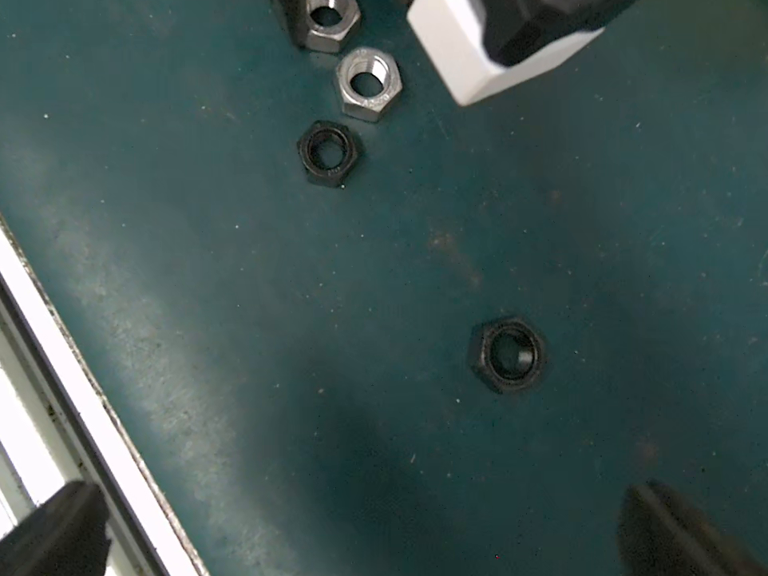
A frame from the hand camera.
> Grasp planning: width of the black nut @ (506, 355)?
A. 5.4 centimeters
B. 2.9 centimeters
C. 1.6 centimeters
B
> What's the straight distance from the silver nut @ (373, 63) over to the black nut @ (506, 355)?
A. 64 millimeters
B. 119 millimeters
B
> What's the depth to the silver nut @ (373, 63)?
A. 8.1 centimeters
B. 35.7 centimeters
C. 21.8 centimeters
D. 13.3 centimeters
C
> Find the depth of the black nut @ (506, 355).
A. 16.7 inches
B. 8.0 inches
B
